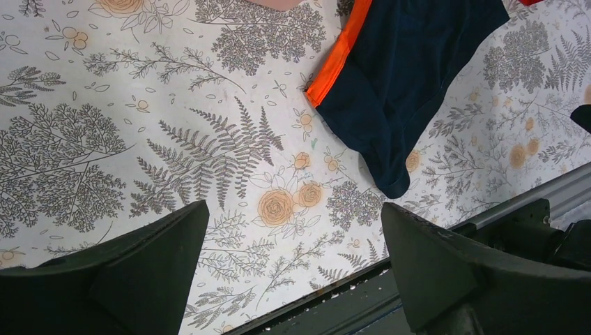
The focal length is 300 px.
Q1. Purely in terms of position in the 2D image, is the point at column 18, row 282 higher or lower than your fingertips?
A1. lower

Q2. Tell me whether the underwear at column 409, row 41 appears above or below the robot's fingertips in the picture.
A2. above

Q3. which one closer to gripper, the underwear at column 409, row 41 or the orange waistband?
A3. the orange waistband

